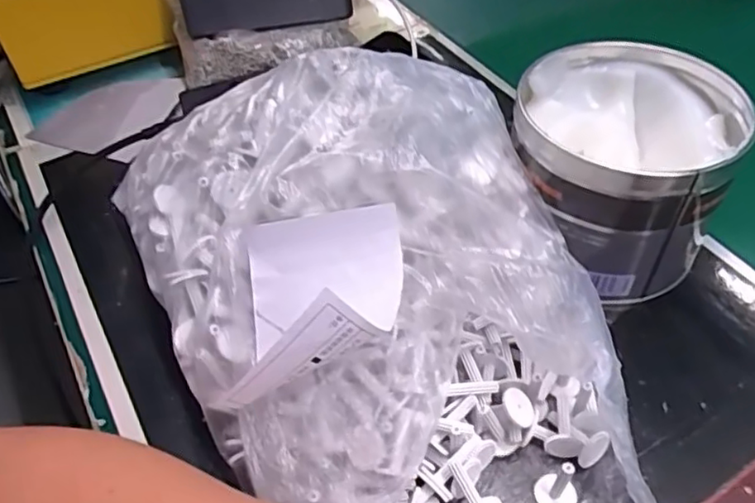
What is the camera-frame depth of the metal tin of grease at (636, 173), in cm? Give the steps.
Opposite edges: (624, 40), (624, 306)
Real size parallel to the image plane ≈ 16.4 cm
Size in pixels = 306 - 40 = 266 px
Focal length ≈ 620 px
Distance from the camera = focal length * real size / size in pixels = 620 * 16.4 / 266 = 38.2 cm
